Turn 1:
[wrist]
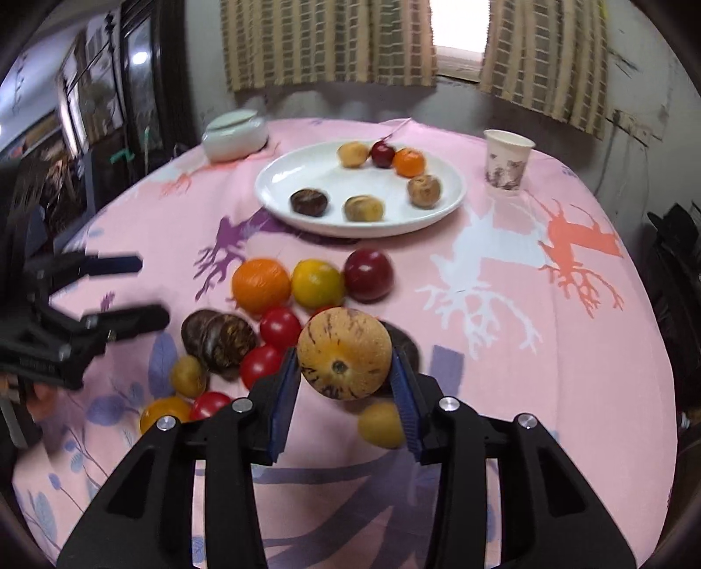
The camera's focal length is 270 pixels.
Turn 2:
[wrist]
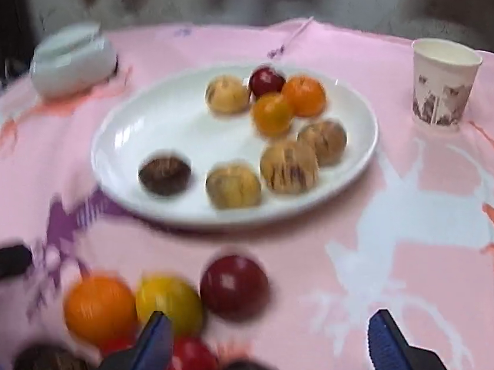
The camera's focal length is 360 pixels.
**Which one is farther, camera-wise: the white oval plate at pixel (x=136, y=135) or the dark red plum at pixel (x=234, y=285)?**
the white oval plate

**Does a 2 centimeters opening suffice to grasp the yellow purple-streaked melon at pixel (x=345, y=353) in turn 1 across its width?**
no

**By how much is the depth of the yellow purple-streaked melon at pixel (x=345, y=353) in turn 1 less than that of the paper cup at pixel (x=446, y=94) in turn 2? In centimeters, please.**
19.7 centimeters

